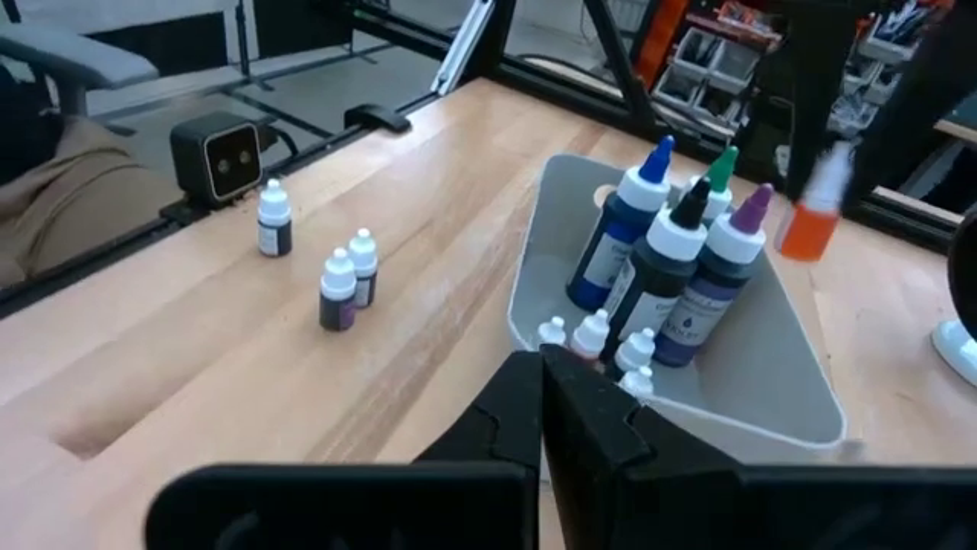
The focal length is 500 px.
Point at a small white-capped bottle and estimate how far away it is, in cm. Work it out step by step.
Position in the image: (272, 199)
Edges: (274, 179), (274, 255)
Size in pixels = 255 − 179 = 76 px
Real size ≈ 4.7 cm
Depth = focal length × real size / size in pixels = 500 × 4.7 / 76 = 30.9 cm
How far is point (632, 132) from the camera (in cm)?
62.5
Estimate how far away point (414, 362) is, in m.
0.267
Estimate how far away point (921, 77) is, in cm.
15.8
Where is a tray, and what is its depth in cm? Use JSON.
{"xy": [748, 397], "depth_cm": 24.6}
